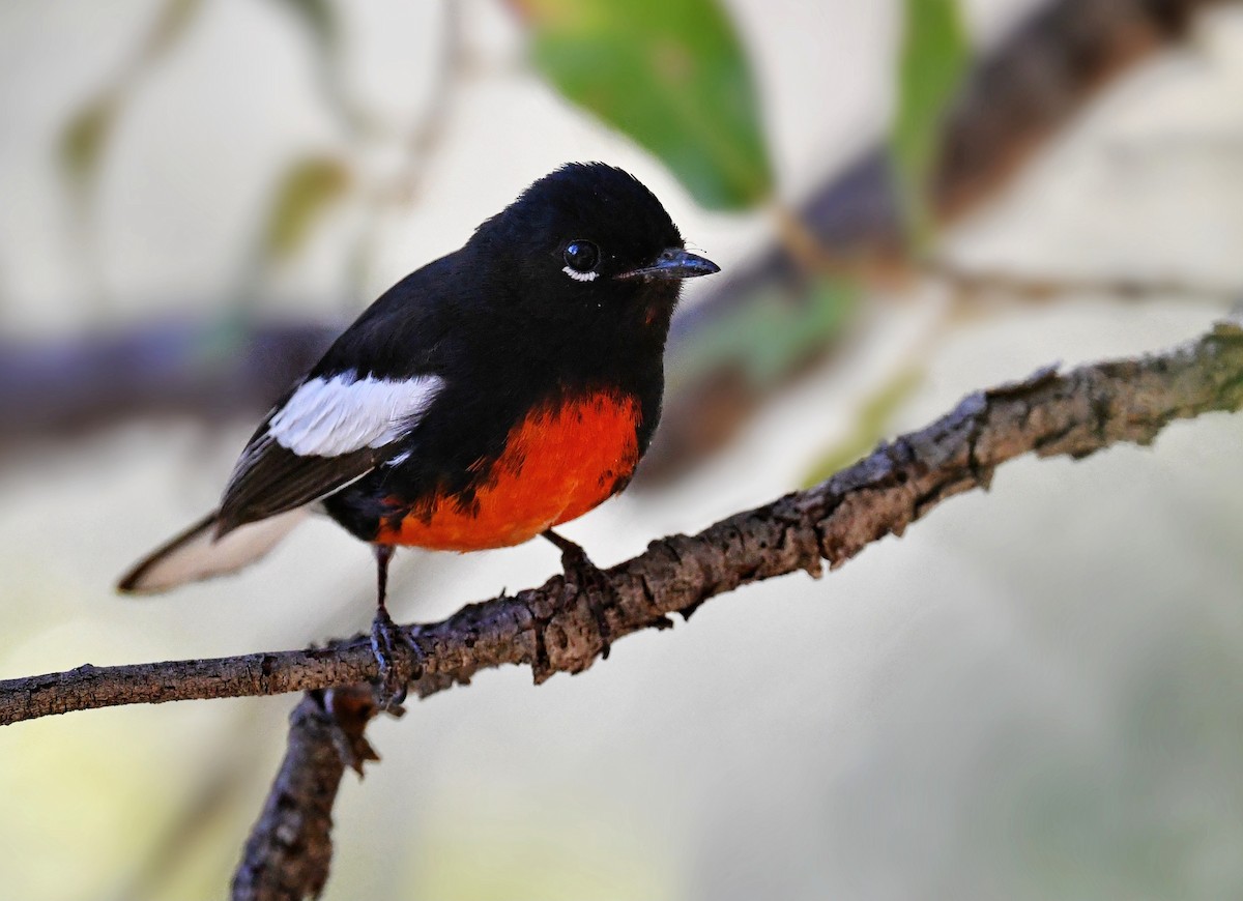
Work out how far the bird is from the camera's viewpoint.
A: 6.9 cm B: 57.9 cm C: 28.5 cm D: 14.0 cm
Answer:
C
